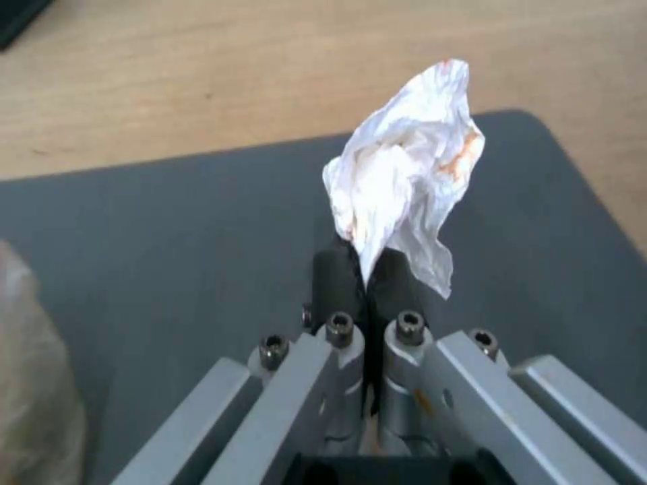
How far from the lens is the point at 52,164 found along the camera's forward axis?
0.201 meters

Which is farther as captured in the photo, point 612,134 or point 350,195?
point 612,134

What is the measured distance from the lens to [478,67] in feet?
0.800

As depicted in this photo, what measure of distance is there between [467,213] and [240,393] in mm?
133

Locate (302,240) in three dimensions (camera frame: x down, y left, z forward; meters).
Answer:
(-0.001, 0.011, 0.157)

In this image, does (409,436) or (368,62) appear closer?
(409,436)

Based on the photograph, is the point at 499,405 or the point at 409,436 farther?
the point at 409,436

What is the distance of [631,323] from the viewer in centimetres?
13.3

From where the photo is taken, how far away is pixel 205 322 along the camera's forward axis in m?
0.136

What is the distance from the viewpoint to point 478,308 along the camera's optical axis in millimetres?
137

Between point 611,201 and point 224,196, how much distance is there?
0.206m

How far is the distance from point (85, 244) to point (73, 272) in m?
0.013

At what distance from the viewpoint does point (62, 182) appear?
180 mm

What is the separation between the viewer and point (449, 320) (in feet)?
0.438

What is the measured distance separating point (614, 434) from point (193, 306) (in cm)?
13.6

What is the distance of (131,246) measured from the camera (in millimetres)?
157

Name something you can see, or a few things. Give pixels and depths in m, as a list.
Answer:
- mat [168,221]: 0.165 m
- crumpled white tissue [404,168]: 0.123 m

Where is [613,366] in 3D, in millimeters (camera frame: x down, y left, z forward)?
(36, -111, 124)
